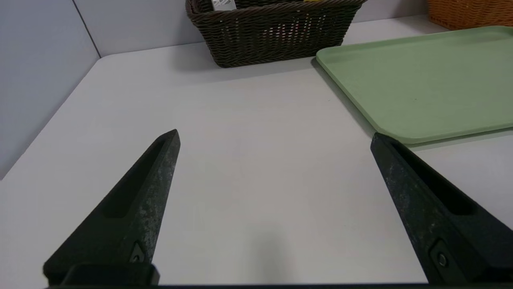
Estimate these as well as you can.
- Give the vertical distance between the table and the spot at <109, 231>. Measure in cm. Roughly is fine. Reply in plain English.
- Its height is 13 cm.
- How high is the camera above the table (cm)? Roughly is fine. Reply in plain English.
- It's 19 cm up.
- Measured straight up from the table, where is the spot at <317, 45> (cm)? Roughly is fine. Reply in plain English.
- Its height is 2 cm.
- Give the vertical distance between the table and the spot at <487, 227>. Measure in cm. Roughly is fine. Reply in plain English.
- It's 12 cm up.
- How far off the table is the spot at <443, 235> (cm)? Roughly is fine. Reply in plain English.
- It's 12 cm up.
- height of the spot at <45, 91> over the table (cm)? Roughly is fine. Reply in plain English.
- Its height is 3 cm.
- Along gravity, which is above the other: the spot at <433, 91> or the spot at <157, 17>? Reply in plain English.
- The spot at <157, 17> is higher.
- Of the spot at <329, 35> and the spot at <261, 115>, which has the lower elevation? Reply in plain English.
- The spot at <261, 115> is lower.
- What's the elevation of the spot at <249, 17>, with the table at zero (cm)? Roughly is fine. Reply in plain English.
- It's 9 cm up.
